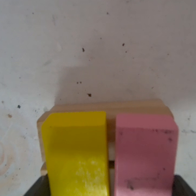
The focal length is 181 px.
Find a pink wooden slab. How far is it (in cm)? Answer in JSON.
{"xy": [144, 163], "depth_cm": 8.3}
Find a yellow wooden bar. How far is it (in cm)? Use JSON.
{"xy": [79, 163], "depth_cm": 8.5}
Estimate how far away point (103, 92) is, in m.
0.12
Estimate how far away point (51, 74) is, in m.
0.12
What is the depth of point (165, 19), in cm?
11.2
